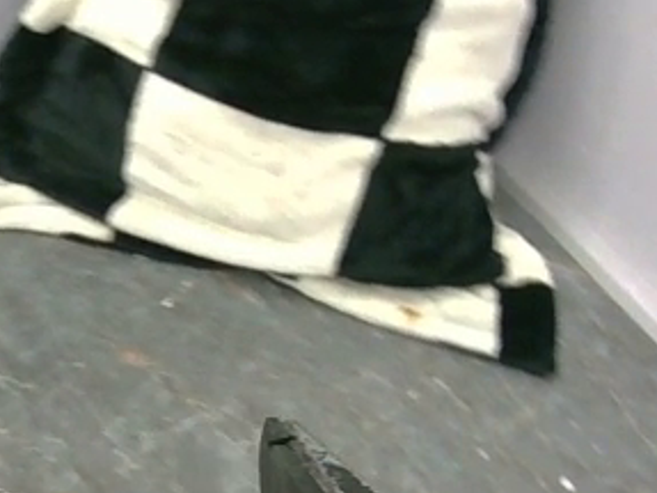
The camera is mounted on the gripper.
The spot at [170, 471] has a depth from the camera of 23.3 in.
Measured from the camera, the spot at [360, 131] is 25.7 in away.
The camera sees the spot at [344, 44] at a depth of 24.9 in.
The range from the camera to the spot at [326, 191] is 26.4 in.
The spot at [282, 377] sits 26.3 in from the camera.
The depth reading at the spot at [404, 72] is 25.5 in.
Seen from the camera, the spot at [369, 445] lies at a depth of 25.4 in.
